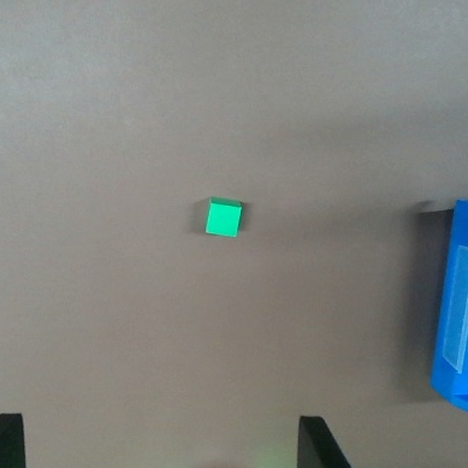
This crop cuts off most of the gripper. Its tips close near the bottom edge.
remaining gripper advance to the green cube: 14.7 inches.
fingertip-to-green cube lateral offset: Right by 1.8 inches.
